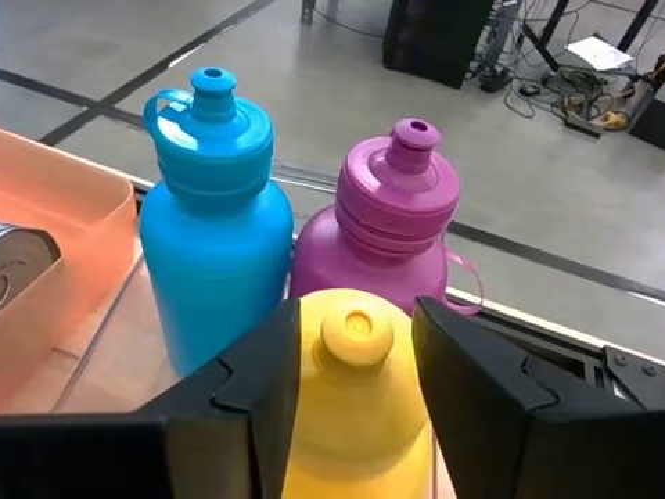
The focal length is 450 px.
distance the purple bottle seen at (388, 221) and the spot at (147, 164)
In meters, please. Leave out the unit.
1.702
distance the yellow bottle seen at (353, 381) and the spot at (189, 386)
In meters, please. Leave out the unit.
0.045
distance the blue bottle seen at (215, 237) and the spot at (387, 161)
In meters, please. Leave out the unit.
0.078
distance the spot at (492, 246) and the spot at (643, 226)
In meters, please. Leave out the unit.
0.729
